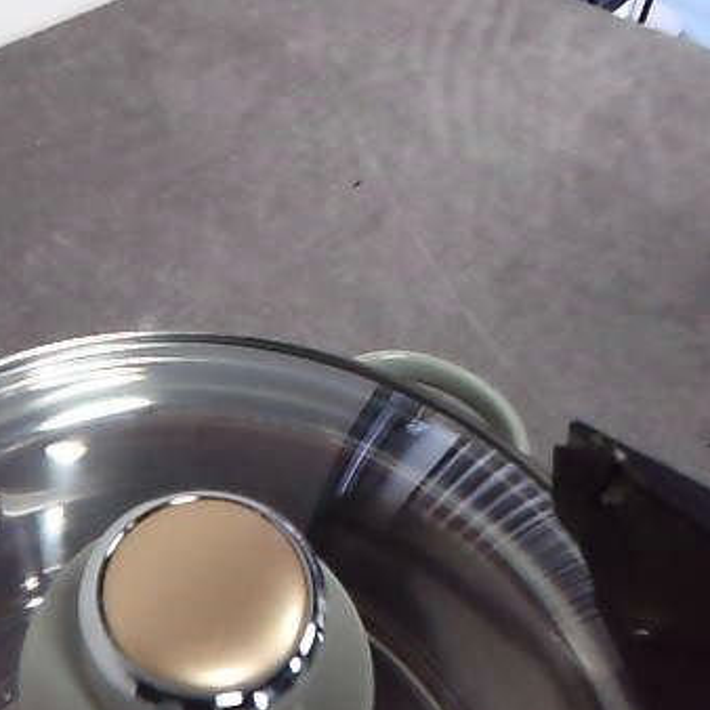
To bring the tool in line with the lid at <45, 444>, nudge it left.
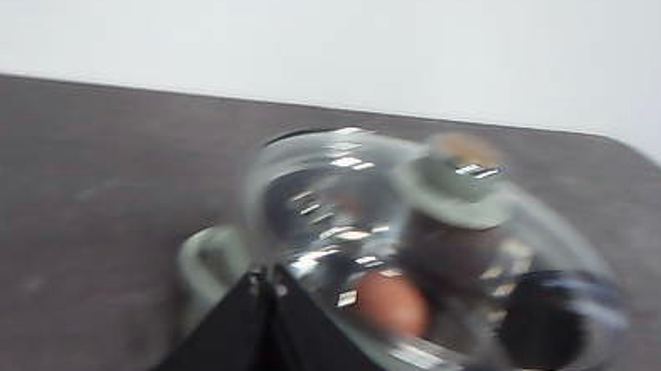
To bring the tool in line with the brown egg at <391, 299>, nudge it right.
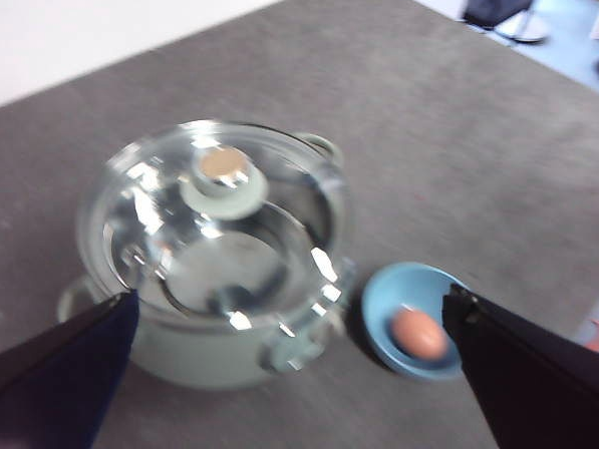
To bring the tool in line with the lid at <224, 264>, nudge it left.
